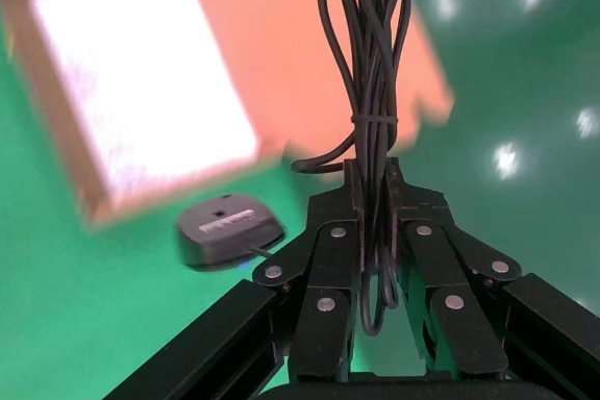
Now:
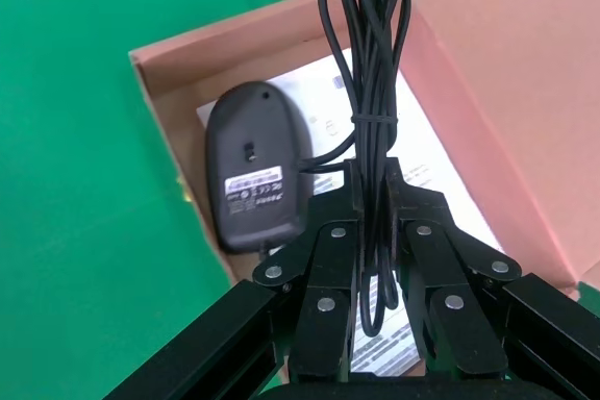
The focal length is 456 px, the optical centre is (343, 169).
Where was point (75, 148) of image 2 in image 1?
out of view
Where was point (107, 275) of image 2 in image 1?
out of view
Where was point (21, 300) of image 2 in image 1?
out of view
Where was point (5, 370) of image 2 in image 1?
out of view
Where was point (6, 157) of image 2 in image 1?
out of view
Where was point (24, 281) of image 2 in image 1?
out of view
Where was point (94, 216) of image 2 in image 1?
out of view
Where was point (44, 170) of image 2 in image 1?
out of view
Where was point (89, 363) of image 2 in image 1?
out of view
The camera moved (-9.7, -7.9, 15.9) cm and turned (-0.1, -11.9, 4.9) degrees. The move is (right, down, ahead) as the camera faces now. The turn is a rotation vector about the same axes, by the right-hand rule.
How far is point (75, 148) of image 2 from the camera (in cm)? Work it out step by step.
Same point in image 1: out of view, so can't triangulate
Depth ≈ 28.1 cm
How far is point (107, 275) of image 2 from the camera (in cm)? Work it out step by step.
Same point in image 1: out of view, so can't triangulate
Depth ≈ 26.7 cm
